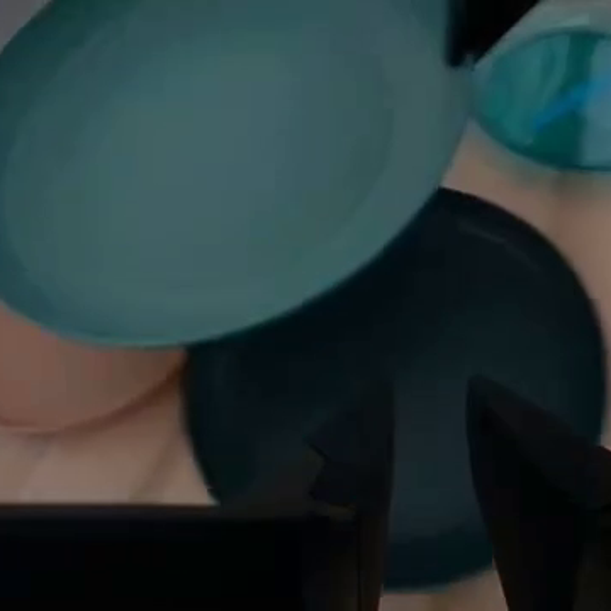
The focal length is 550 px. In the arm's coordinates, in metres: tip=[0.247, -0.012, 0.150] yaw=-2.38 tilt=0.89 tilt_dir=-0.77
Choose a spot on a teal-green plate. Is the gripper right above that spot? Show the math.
Teal-green plate: pixel (204, 143)
Spot straight below the gripper: (430, 531)
Error right in the picture ≈ -0.095 m
Error up in the picture ≈ 0.149 m
Picture right, in the arm's axes = (cos(yaw), sin(yaw)) = (cos(-2.38), sin(-2.38)) = (-0.724, -0.690)
Picture up, in the arm's axes = (-sin(yaw), cos(yaw)) = (0.690, -0.724)
Move = error right × picture right + error up × picture up = -0.095 × (-0.724, -0.690) + 0.149 × (0.690, -0.724) = (0.172, -0.042) m
New position = tip + move = (0.247, -0.012) + (0.172, -0.042) = (0.419, -0.054) m
Distance to move = √(0.172² + (-0.042)²) = 0.177 m
Lined up (within 0.02 m)? 0.177 ≥ 0.02, so no
